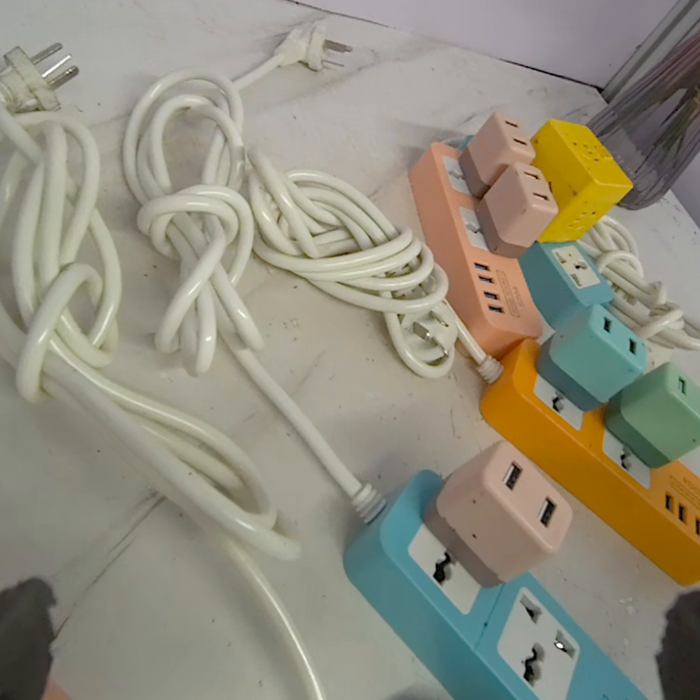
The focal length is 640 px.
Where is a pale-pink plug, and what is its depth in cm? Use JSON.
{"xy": [498, 513], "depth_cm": 25.7}
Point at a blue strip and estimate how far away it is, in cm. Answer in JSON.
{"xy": [512, 648], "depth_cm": 26.2}
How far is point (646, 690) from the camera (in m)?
0.32
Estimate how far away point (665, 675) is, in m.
0.10
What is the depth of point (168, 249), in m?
0.32
